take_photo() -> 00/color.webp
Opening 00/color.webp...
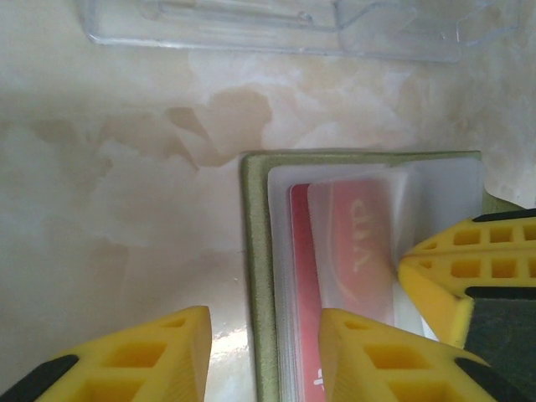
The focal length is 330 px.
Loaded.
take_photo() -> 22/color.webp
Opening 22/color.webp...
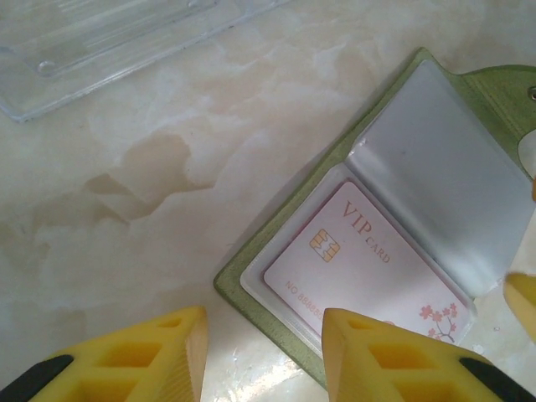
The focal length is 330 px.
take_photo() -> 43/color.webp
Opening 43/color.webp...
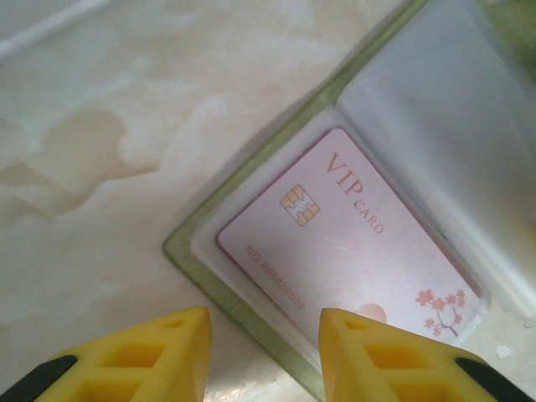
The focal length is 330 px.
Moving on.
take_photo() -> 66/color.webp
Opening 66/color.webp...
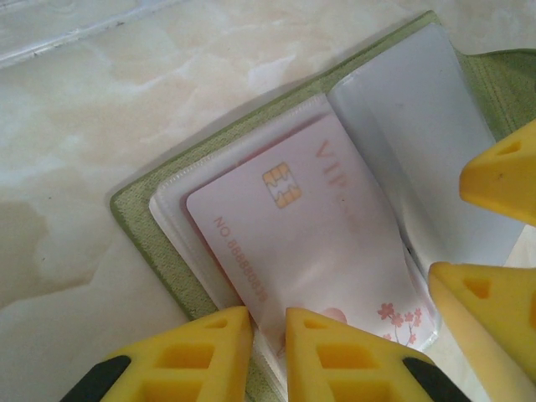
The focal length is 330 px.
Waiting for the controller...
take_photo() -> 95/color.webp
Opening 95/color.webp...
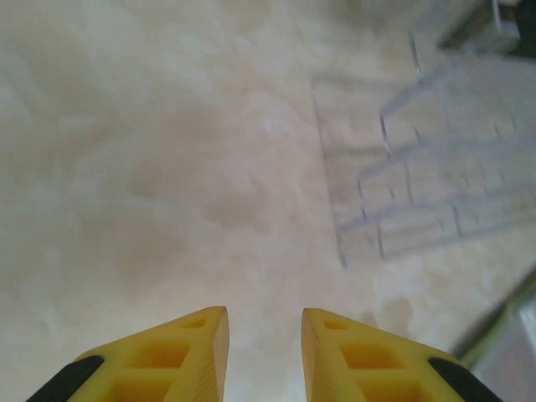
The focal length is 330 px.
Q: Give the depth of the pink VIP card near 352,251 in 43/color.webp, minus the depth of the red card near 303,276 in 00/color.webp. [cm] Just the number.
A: -2.3
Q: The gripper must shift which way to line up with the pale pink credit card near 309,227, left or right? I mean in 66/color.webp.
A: right
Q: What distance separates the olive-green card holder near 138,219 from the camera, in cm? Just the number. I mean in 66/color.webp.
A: 8.8
